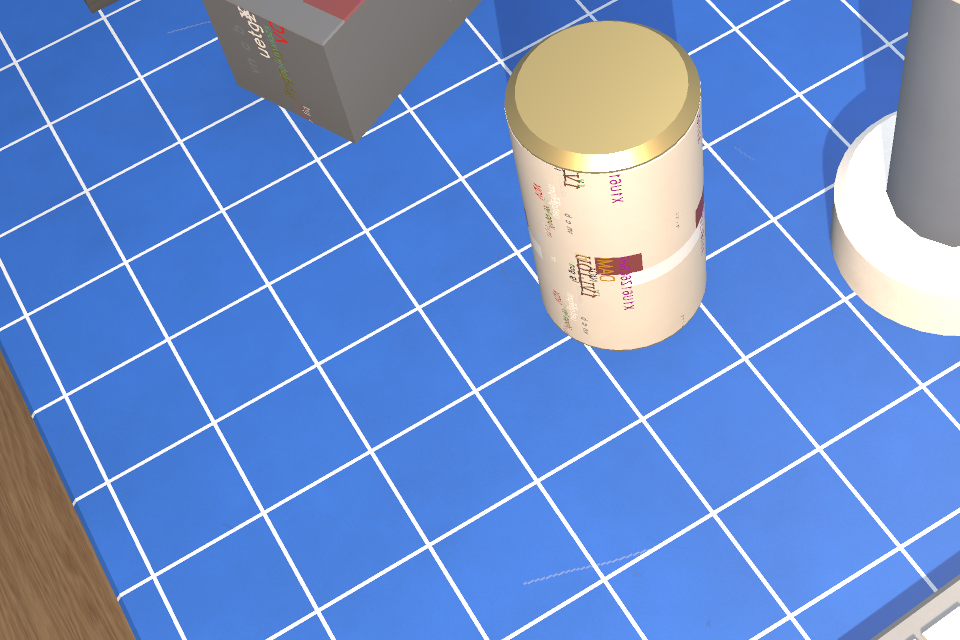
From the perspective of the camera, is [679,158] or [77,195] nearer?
[679,158]

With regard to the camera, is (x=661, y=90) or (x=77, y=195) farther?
(x=77, y=195)

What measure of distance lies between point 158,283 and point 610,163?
0.774ft

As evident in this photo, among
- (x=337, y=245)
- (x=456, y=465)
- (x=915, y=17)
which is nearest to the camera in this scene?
(x=915, y=17)

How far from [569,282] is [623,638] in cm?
12.9

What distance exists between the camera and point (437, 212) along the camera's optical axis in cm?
64.6

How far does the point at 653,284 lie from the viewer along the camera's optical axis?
558 mm

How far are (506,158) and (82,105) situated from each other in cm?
20.4

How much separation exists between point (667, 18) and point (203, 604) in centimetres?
32.7

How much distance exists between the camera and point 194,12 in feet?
2.393

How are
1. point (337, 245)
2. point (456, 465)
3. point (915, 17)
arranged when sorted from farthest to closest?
point (337, 245)
point (456, 465)
point (915, 17)

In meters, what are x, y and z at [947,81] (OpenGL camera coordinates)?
(0.150, 0.077, -0.492)

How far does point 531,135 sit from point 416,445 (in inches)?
5.64

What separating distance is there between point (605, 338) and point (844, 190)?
0.349 ft

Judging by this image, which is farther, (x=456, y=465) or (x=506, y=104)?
(x=456, y=465)

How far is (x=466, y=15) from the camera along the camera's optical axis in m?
0.701

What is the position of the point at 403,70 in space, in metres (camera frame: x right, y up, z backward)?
(-0.034, 0.110, -0.677)

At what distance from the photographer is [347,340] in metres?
0.618

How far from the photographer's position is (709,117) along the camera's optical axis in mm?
653

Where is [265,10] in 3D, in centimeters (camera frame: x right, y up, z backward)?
(-8.9, 12.8, -63.2)

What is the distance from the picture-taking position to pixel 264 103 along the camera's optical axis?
69.2 cm

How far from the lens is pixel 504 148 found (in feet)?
2.163

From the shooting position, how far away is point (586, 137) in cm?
50.1
